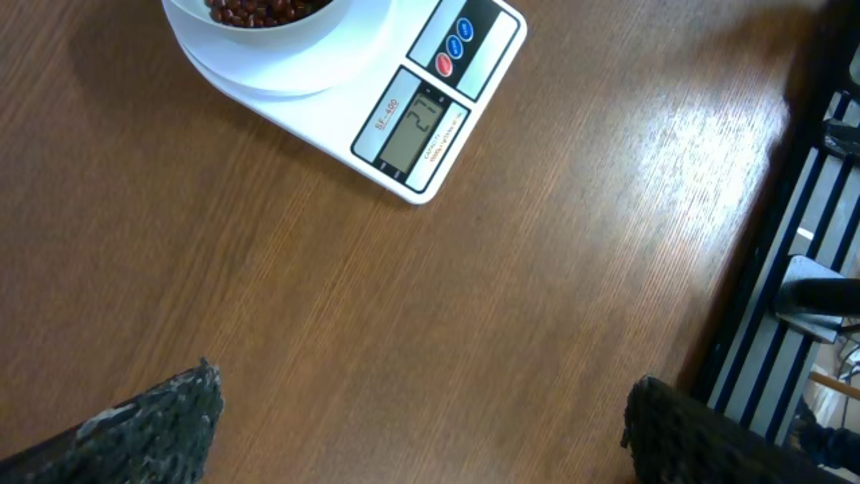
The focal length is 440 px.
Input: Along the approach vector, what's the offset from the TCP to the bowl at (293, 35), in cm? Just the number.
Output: 18.7
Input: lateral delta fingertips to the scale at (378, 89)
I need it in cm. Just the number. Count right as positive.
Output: -3.4
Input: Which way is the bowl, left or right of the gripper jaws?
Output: left
